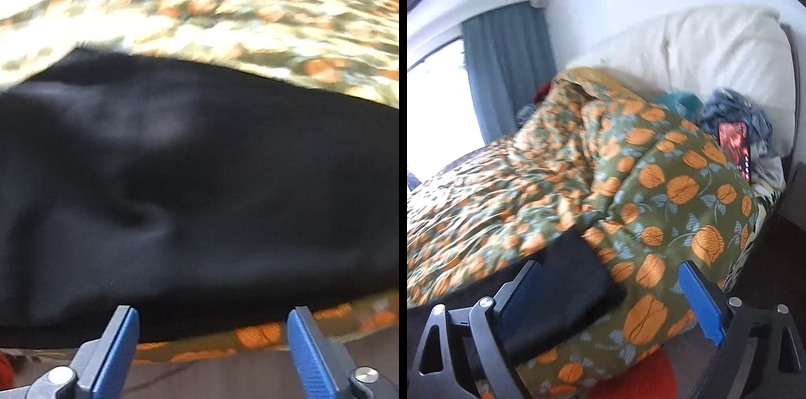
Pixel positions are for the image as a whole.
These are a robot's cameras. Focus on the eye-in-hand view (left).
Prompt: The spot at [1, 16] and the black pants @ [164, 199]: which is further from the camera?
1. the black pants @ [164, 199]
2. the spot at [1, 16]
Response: 2

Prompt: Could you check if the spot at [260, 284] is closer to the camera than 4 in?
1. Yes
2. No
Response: 2

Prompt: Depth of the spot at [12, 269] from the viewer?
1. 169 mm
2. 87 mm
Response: 1

